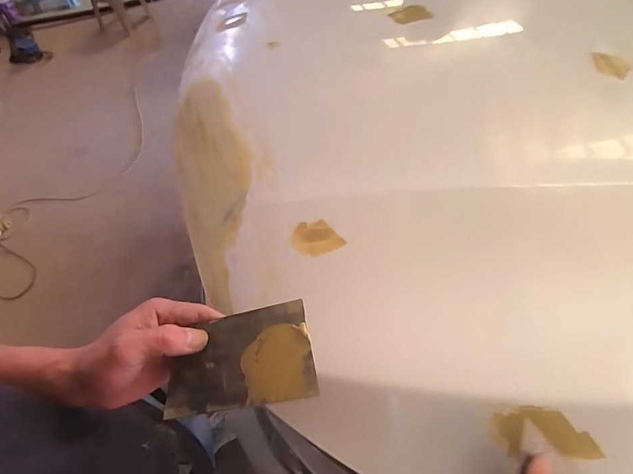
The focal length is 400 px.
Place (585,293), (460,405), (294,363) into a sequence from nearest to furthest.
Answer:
(294,363) → (460,405) → (585,293)

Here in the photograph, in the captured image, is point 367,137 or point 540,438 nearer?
point 540,438

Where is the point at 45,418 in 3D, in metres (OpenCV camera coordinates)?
(-0.220, 0.148, 0.326)

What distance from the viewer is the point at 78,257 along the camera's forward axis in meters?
2.143

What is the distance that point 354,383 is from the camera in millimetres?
448

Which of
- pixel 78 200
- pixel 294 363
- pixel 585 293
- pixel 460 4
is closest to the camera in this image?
pixel 294 363

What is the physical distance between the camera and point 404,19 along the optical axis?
77.1 centimetres

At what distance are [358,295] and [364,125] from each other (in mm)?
466

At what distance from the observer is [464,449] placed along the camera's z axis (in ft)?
1.334

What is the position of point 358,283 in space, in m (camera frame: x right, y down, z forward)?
(0.058, 0.064, 0.559)

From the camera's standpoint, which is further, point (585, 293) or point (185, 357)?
point (585, 293)

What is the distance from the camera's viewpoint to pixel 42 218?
219.6 centimetres

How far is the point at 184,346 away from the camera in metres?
0.331

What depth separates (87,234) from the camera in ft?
7.107

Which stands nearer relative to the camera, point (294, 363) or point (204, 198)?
point (294, 363)

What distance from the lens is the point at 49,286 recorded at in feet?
6.917

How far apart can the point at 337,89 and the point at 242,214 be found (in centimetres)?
41.1

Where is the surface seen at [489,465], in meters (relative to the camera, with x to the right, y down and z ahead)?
(0.167, 0.222, 0.394)

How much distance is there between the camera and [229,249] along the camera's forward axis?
56.3cm

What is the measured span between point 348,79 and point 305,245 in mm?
458

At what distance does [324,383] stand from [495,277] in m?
0.253

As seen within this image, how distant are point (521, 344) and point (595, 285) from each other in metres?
0.109

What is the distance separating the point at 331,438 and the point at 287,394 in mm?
173
